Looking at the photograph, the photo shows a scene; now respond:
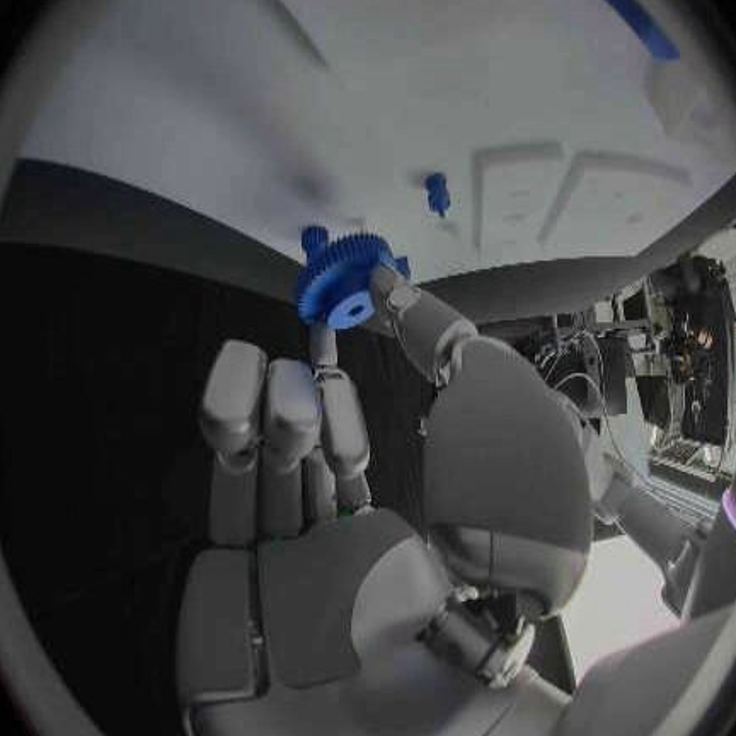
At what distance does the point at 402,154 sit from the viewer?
0.347 feet

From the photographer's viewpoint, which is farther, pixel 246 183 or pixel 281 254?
pixel 281 254

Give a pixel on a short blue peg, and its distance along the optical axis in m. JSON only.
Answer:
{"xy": [316, 237], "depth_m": 0.158}

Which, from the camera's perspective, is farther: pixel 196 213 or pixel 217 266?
pixel 217 266

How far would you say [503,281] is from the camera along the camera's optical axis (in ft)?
1.021

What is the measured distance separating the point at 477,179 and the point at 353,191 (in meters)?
0.079

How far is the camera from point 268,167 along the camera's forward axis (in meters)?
0.102

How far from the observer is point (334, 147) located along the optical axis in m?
0.098

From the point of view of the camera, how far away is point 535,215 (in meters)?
0.137

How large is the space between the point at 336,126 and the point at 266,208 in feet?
0.230

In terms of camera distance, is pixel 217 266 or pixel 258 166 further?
pixel 217 266

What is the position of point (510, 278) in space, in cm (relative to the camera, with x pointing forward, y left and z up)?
(29.8, -21.2, 11.0)

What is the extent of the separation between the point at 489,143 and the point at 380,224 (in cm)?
9.5

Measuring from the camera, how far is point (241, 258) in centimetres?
19.2

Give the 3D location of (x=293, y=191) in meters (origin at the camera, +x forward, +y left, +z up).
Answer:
(0.124, 0.046, 0.088)

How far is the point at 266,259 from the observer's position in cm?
20.7

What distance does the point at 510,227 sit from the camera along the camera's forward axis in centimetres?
15.8

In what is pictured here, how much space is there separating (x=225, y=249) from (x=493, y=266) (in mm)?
288

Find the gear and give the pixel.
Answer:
(338, 288)
